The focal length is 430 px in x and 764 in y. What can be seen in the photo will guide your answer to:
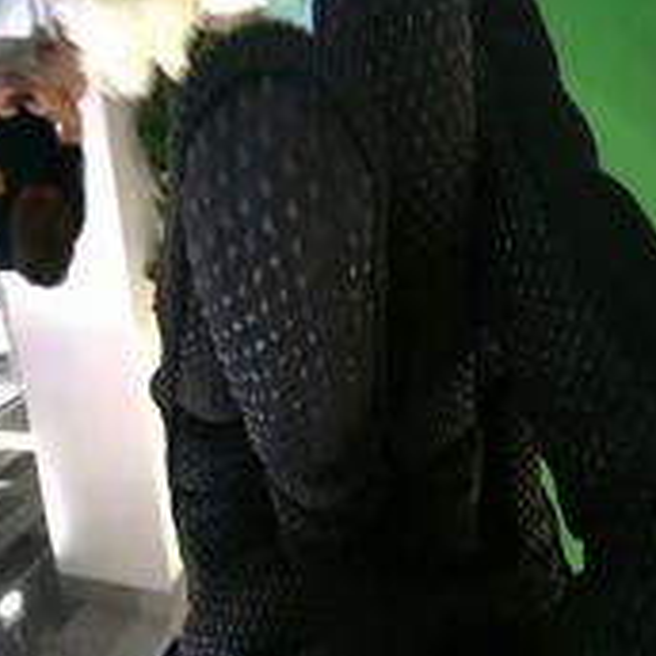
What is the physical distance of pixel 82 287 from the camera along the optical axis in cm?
303.1

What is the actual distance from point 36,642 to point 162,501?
48.09 inches

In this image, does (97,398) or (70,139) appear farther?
(97,398)

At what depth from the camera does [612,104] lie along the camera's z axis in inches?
40.69

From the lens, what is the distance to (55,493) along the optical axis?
3.410 m

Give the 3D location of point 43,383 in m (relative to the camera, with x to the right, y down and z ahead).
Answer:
(-2.014, 0.220, 3.273)

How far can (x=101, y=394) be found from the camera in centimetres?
313.3

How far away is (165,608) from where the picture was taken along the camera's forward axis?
3.357m

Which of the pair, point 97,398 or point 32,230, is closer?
point 32,230

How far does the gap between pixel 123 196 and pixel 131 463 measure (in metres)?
1.048

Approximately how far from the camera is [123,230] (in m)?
2.880

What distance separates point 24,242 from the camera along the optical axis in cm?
174.9

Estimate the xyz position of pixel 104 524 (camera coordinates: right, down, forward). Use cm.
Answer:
(-162.1, 80.8, 332.4)

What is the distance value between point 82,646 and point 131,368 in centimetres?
127.9

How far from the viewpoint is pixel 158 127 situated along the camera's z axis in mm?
2902

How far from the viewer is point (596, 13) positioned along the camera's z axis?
3.330ft

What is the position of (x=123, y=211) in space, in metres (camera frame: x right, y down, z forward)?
(-1.294, -0.420, 2.881)

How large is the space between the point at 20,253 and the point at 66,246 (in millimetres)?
147

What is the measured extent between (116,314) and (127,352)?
15.8cm

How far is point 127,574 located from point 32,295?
4.239 ft
